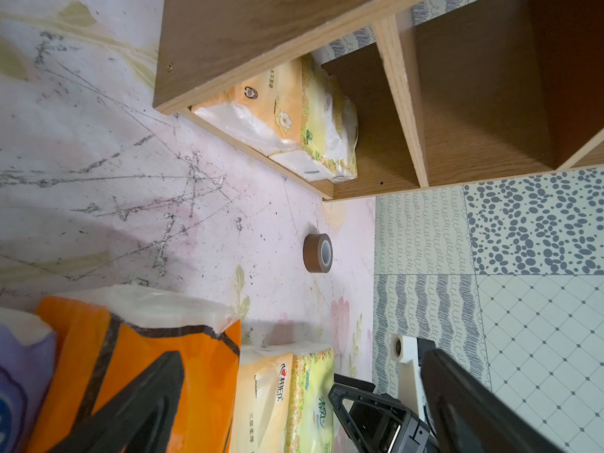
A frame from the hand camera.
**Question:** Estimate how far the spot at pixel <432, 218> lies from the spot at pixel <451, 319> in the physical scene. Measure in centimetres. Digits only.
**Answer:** 29.0

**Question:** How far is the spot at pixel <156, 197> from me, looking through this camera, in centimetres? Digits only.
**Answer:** 19.0

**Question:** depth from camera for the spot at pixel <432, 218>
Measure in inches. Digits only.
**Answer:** 32.2

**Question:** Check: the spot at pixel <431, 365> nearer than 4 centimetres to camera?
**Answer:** No

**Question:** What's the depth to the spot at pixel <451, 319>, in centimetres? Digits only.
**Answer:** 68.8

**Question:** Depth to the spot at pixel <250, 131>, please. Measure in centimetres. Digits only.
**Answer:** 21.1

